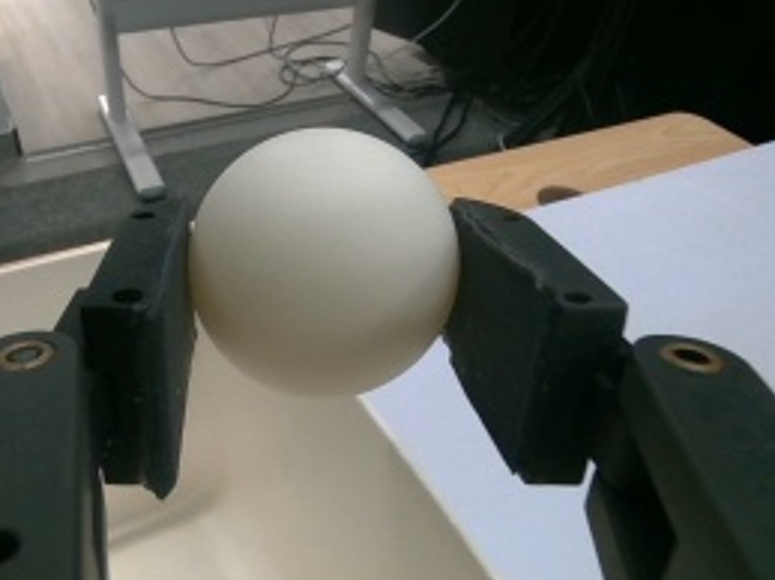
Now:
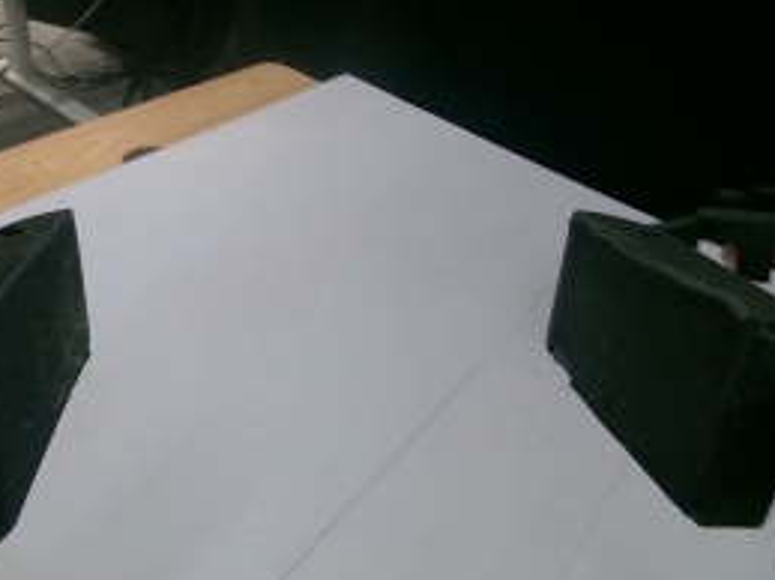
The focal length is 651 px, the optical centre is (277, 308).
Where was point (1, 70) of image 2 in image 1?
[334, 72]
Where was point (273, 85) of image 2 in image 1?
[692, 138]
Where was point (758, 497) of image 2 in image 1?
on the gripper
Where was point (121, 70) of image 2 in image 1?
[442, 84]
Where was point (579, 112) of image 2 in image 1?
out of view
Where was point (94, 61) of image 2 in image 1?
[418, 72]
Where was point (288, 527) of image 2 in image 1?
out of view
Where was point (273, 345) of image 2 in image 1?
hidden
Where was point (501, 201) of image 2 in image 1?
out of view
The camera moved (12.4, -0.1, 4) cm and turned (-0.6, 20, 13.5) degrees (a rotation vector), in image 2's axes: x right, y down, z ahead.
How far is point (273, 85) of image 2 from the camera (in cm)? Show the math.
Match in image 1: (692, 138)
Lens distortion: small
Corrected for the turn = (692, 138) rotated by (0.6, -20, -13.5) degrees = (381, 97)
Disparity in x = 381 - 273 = 108 px
Pixels from centre = 381 - 277 = 104 px
Depth = (focal length * move right - pixels from centre * move ahead) / disparity = (651 * 12.4 - 104 * 4) / 108 = (8072.4 - 416) / 108 = 7656.4 / 108 = 70.9 cm
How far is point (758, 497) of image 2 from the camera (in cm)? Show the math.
Match in image 1: it moves with the camera, so can't triangulate
Estimated depth ~ 7.9 cm
